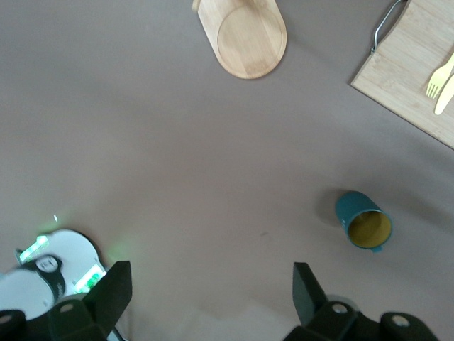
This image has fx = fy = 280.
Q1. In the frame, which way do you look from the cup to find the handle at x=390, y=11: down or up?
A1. up

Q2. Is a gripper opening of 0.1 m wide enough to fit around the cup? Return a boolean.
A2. True

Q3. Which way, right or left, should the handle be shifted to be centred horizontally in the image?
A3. left

